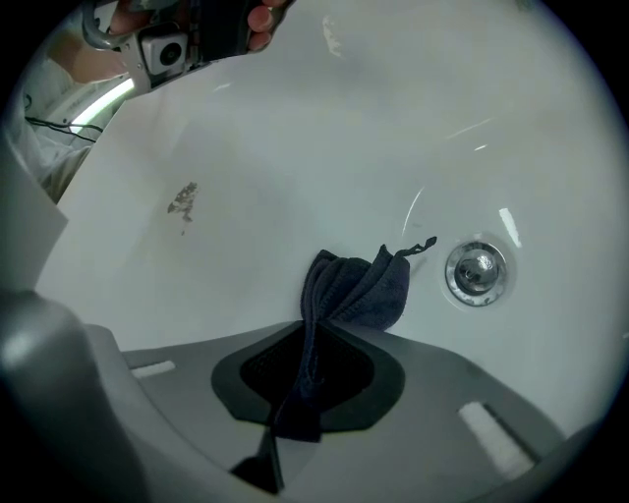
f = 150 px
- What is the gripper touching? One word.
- Cloth
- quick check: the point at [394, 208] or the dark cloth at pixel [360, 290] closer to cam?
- The dark cloth at pixel [360, 290], by the look of it.
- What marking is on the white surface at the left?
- There is a patchy brownish-grey smudge on it.
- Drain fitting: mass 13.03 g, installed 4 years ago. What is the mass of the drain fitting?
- 13.03 g
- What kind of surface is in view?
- A glossy white sink basin
